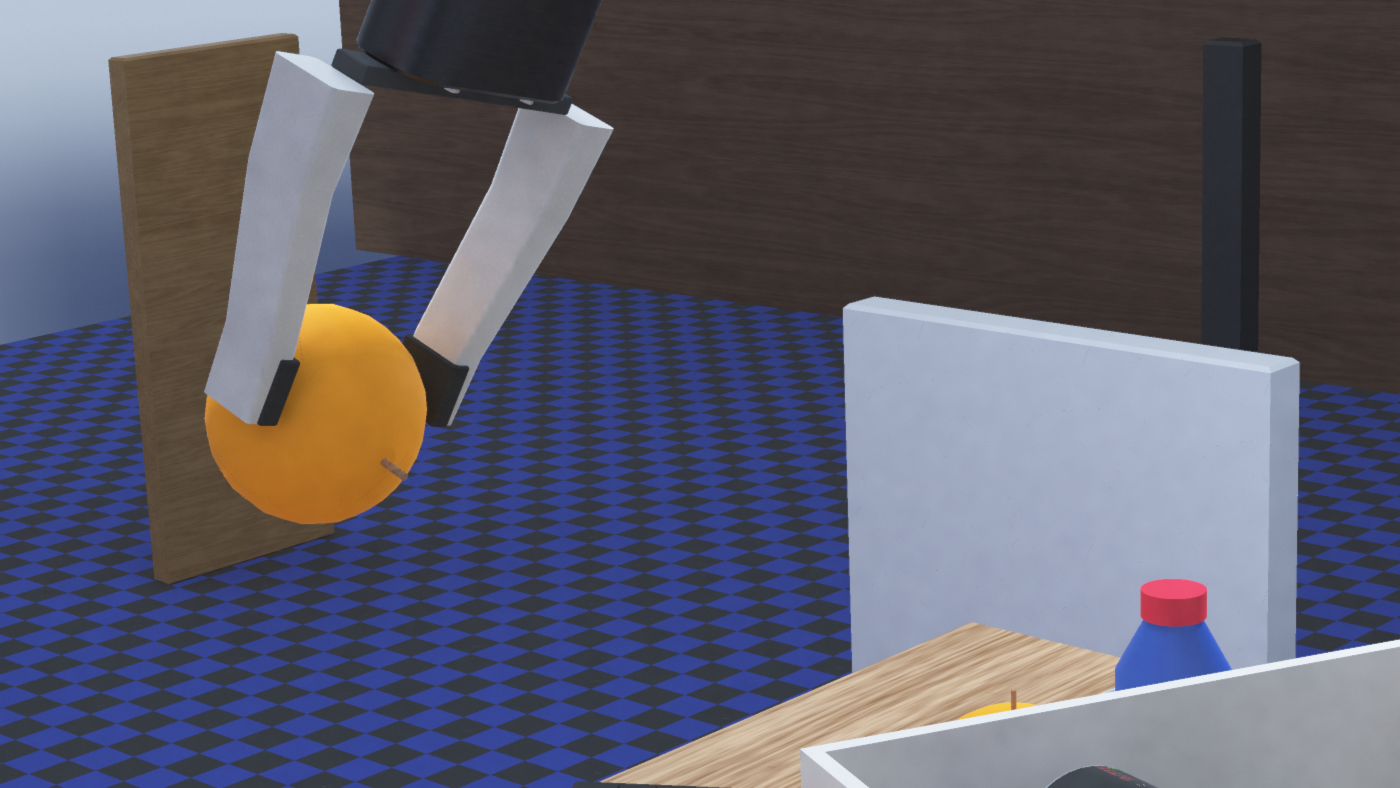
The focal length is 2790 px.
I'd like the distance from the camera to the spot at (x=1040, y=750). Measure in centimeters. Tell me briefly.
Its depth is about 115.7cm.
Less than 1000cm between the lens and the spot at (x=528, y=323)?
yes
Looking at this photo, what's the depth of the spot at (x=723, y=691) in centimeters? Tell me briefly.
I'd estimate 359.2cm.
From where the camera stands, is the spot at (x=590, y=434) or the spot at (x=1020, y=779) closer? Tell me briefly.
Looks like the spot at (x=1020, y=779).
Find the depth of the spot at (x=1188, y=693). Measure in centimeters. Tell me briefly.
Maybe 117.8cm.
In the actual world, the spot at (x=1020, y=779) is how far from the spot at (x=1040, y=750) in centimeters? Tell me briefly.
It comes to 1.5cm.
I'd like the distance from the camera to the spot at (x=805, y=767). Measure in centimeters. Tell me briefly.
The spot at (x=805, y=767) sits about 112.0cm away.
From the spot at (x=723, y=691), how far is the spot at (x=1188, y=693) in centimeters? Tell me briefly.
Somewhere around 243.5cm.
